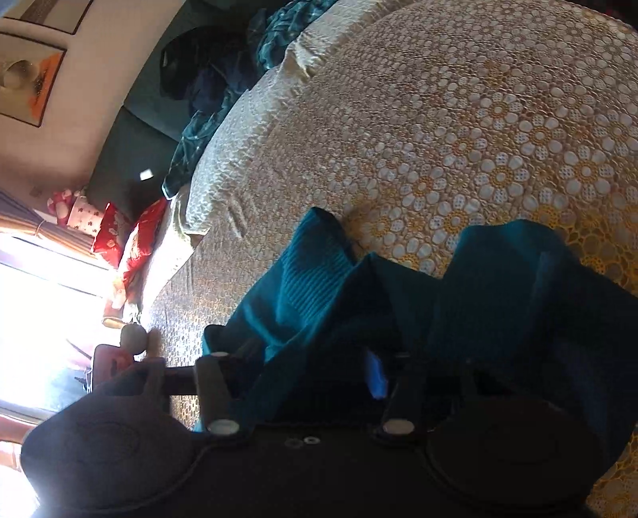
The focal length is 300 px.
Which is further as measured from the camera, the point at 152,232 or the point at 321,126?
the point at 152,232

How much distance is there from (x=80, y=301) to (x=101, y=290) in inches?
6.16

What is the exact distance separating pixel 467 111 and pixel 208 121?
1.072 metres

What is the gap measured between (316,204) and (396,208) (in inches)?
4.14

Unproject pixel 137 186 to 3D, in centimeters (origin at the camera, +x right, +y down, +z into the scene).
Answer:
(-91.2, -44.8, 130.3)

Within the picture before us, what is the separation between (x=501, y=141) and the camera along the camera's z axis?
0.173 meters

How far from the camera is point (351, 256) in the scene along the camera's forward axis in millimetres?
248

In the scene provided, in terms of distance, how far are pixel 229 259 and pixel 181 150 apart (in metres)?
0.945

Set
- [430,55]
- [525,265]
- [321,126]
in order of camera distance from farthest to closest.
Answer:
[321,126] > [430,55] > [525,265]

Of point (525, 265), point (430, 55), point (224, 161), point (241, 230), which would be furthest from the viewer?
point (224, 161)

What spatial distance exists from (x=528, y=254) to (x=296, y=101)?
0.445 metres

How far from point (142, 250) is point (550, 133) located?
4.197 ft

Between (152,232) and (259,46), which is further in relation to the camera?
(152,232)

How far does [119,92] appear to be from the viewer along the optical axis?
3.460ft

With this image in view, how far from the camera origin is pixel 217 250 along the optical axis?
0.480 m

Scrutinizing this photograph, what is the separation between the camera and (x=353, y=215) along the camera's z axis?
0.268 m

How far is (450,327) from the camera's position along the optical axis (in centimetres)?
12.2

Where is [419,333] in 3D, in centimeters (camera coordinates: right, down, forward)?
(4.8, 2.7, 12.7)

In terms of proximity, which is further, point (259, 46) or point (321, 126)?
point (259, 46)

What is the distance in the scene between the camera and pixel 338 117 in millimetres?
333

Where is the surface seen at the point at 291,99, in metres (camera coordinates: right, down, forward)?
(-0.055, -0.441, 0.660)

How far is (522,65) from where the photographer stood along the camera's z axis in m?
0.161

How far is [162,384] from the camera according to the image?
2.87 inches
